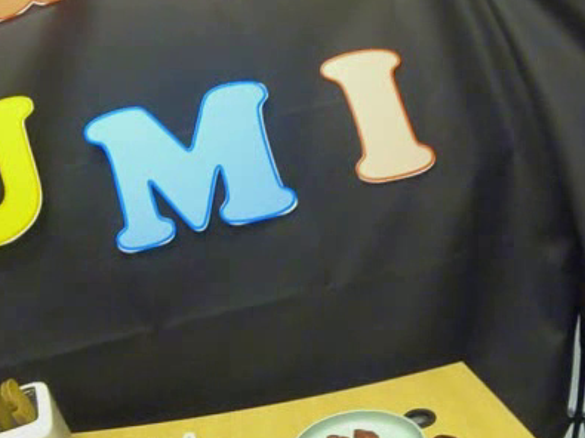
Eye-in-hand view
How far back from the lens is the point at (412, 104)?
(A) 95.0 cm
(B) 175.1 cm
A
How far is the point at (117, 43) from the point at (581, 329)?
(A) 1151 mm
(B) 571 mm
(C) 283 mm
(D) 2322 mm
A
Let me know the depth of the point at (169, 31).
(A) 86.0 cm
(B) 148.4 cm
A
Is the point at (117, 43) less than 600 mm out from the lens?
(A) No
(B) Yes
A
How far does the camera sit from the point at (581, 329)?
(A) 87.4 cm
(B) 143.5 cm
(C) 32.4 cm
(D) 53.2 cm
A
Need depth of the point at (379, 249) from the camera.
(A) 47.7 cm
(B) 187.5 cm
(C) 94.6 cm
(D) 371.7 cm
C
